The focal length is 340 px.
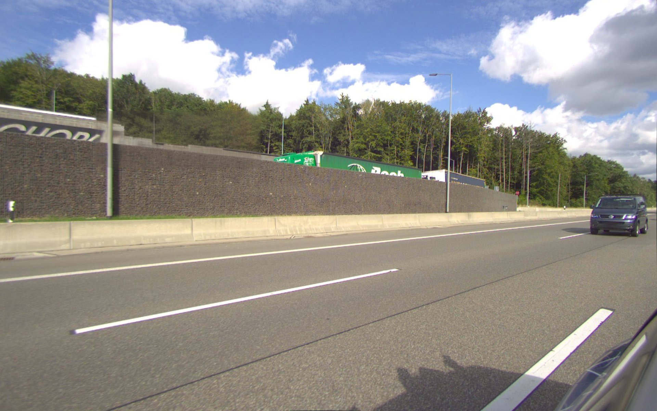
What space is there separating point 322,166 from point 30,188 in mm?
17095

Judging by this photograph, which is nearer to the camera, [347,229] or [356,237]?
[356,237]

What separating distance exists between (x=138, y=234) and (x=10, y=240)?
306cm

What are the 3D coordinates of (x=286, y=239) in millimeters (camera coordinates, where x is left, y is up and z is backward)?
(1471, -1425, -13307)

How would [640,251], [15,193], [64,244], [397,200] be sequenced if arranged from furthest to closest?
[397,200] → [15,193] → [640,251] → [64,244]

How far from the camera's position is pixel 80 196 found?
43.0ft

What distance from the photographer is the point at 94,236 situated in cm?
1027

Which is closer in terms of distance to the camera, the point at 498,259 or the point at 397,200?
the point at 498,259

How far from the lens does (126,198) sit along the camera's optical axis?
14.1 meters

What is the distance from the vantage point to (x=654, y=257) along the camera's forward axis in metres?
9.50

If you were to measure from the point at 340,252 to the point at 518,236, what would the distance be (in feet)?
31.6

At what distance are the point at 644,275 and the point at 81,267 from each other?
39.6ft

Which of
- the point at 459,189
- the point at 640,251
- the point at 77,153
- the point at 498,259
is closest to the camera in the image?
the point at 498,259

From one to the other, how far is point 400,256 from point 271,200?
10751 mm

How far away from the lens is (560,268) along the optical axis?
780 centimetres

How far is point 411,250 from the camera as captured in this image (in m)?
10.6

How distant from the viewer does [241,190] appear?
17.5 metres

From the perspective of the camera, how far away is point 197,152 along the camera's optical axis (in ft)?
52.4

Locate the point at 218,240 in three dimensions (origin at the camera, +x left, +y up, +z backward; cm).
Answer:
(375, -133, -1209)

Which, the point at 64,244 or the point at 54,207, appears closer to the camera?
the point at 64,244

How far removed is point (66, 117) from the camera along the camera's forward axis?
50.6ft

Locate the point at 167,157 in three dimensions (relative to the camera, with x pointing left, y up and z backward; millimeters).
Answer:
(6970, 1876, -15098)

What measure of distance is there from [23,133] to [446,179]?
33.9 metres
